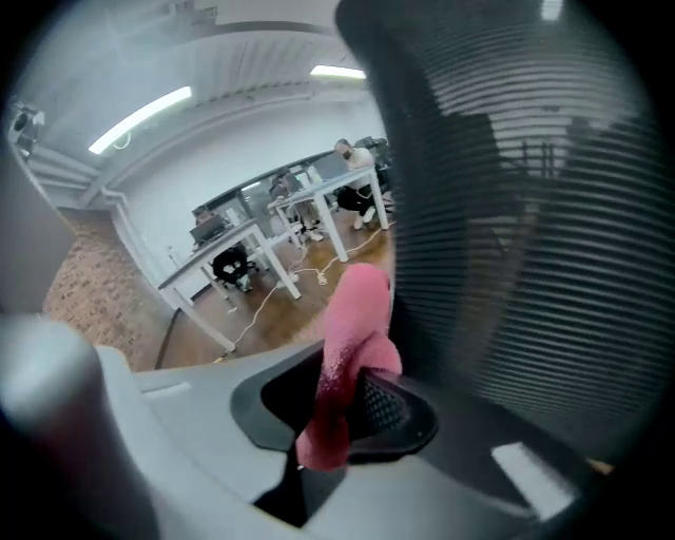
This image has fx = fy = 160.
Operator: What's nearer the camera in this picture, pixel (199, 322) or pixel (387, 235)?
Robot: Pixel (199, 322)
Operator: Is pixel (321, 367) farther from the camera than pixel (366, 189), or is it the other way around?
Robot: Pixel (366, 189)
Operator: Camera distance of pixel (315, 230)? A rough figure will do.
Robot: Roughly 2.4 m
